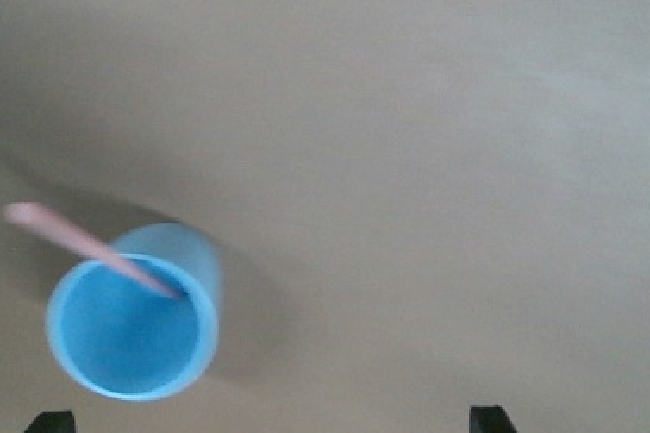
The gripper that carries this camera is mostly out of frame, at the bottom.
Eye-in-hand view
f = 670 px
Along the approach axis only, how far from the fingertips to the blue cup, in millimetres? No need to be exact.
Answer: 218 mm
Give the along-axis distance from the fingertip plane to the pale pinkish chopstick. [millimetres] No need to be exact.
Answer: 181 mm
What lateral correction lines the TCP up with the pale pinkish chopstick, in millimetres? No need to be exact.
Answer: Left 99 mm
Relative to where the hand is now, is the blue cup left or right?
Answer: Left
